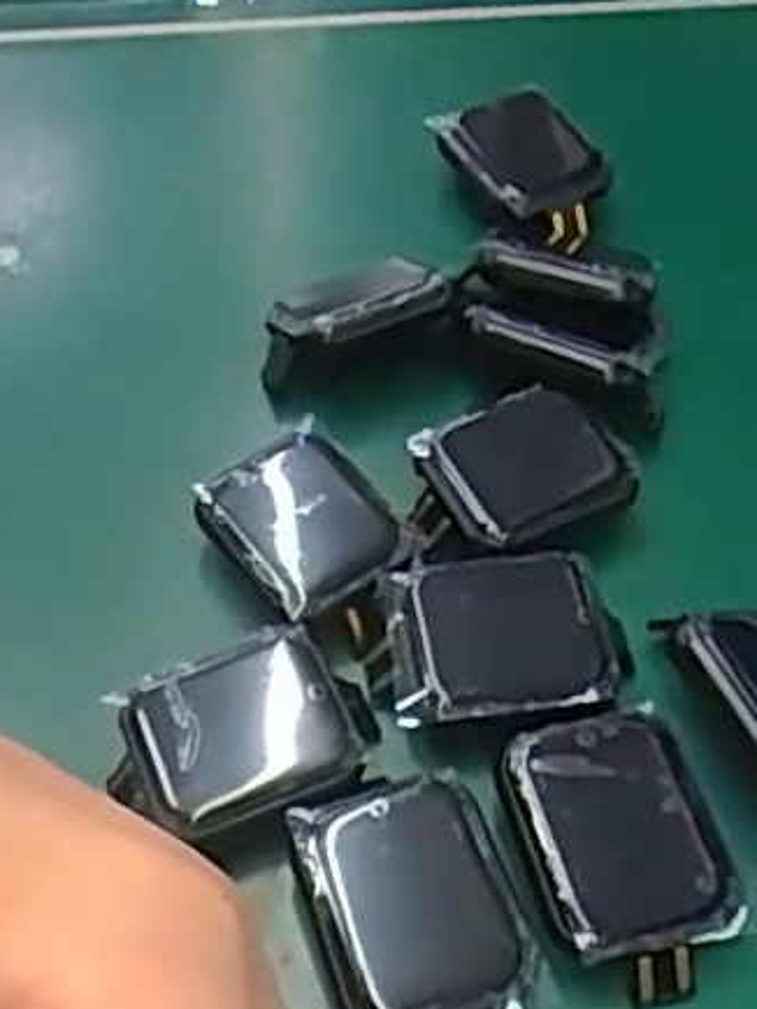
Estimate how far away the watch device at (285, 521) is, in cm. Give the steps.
Endpoints: (247, 457), (357, 593)
Real size ≈ 3.8 cm
Apparent size = √((357 − 247)² + (593 − 457)²) = 175 px
Focal length ≈ 1310 px
Distance from the camera = focal length × real size / apparent size = 1310 × 3.8 / 175 = 28.4 cm
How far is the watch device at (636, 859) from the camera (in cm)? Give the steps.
Endpoints: (567, 720), (688, 997)
Real size ≈ 5.6 cm
Apparent size = √((688 − 567)² + (997 − 720)²) = 302 px
Distance from the camera = focal length × real size / apparent size = 1310 × 5.6 / 302 = 24.3 cm
